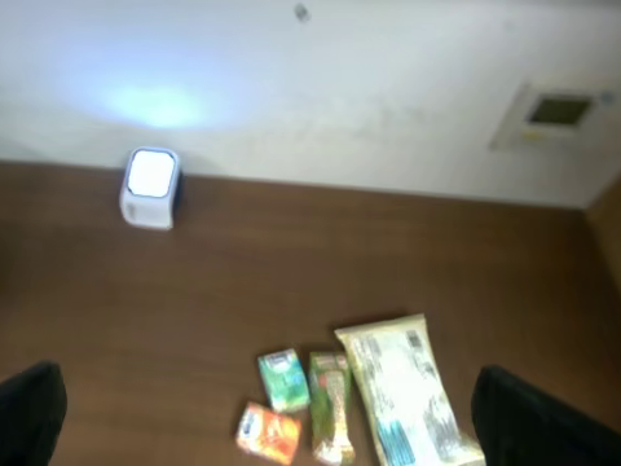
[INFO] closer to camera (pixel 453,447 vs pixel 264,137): pixel 453,447
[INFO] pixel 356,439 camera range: 57.3 cm
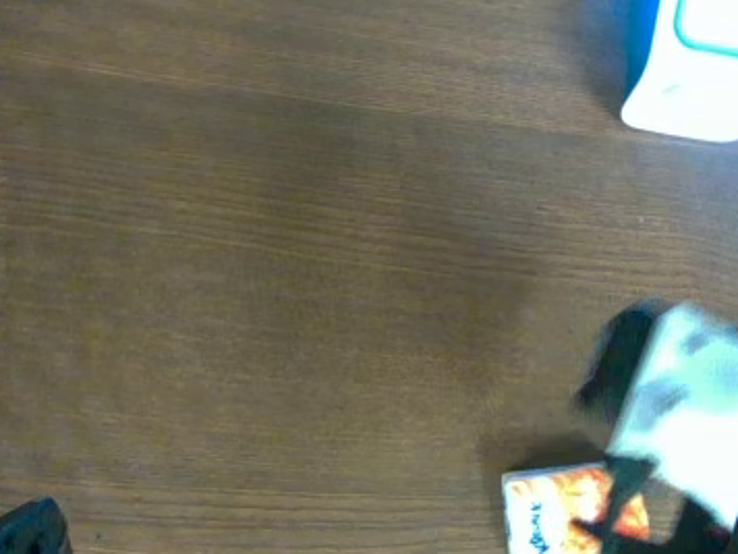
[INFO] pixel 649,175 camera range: 44.0 cm
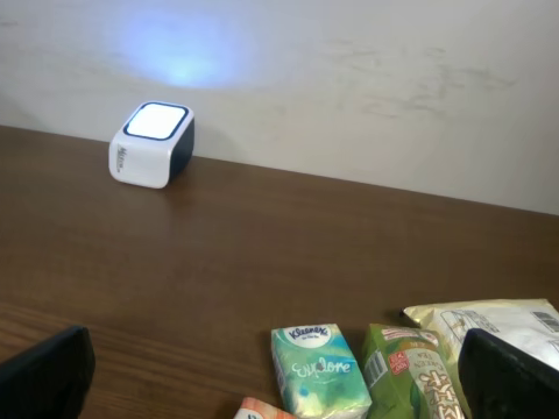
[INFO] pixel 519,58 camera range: 51.1 cm
